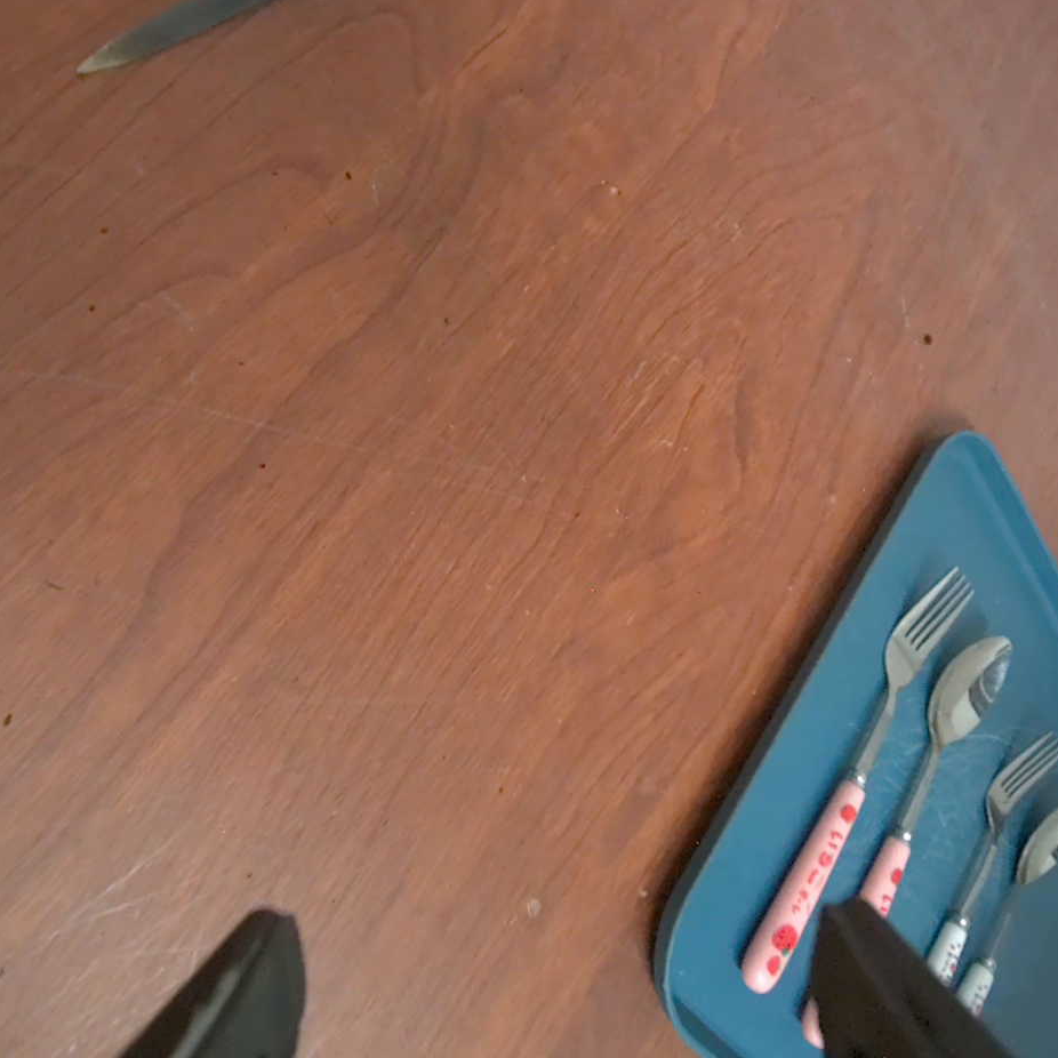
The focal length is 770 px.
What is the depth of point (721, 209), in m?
0.284
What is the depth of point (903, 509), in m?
0.325
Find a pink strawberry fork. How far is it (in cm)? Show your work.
Position in the image: (920, 632)
Endpoints: (747, 985), (954, 570)
Apparent span = sqrt((954 - 747)^2 + (985 - 570)^2) = 464 px
Real span ≈ 18.8 cm
Distance from the camera = focal length * real span / apparent span = 770 * 18.8 / 464 = 31.2 cm
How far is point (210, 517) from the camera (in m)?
0.195
